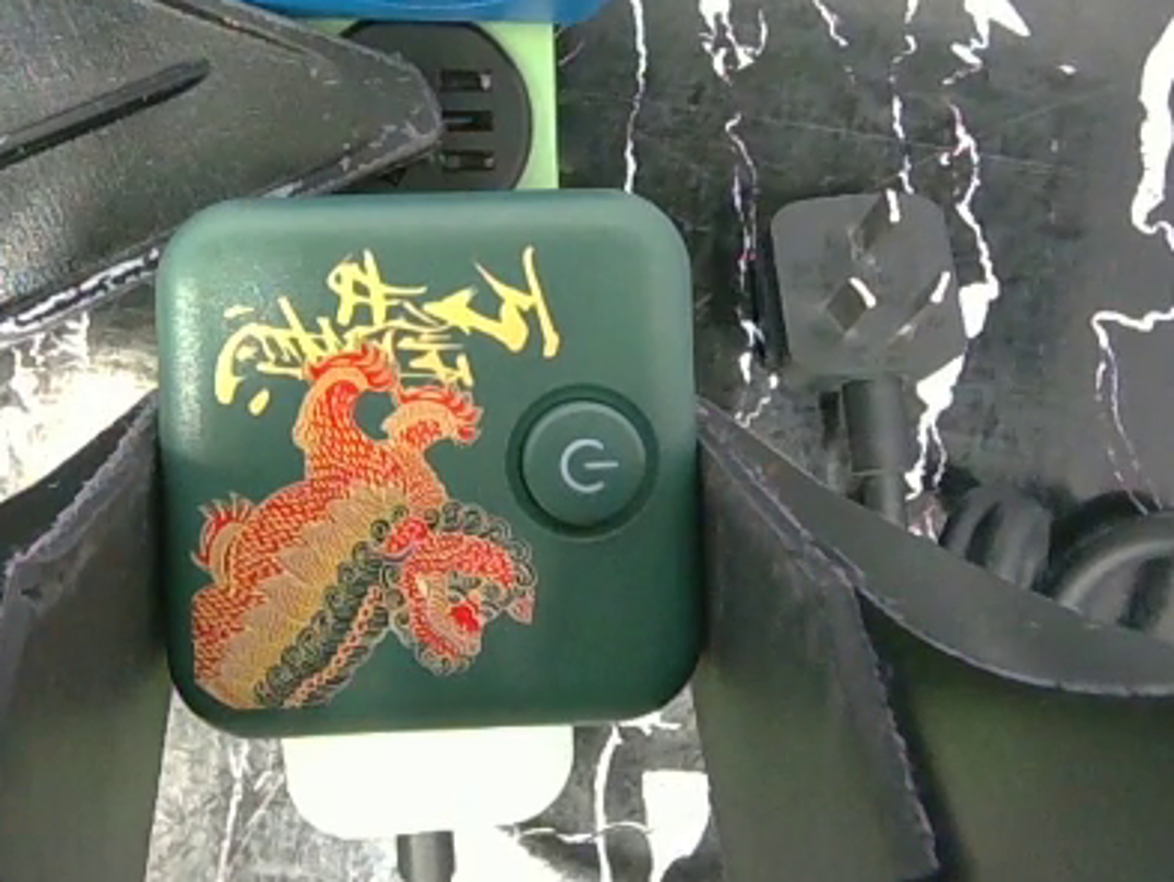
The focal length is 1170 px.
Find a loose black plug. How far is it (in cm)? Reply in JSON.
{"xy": [858, 291], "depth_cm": 22.2}
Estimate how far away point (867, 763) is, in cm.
8.0
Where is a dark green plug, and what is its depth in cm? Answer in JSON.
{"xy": [374, 351], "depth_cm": 11.7}
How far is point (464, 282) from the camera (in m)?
0.118
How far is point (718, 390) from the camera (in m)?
0.241
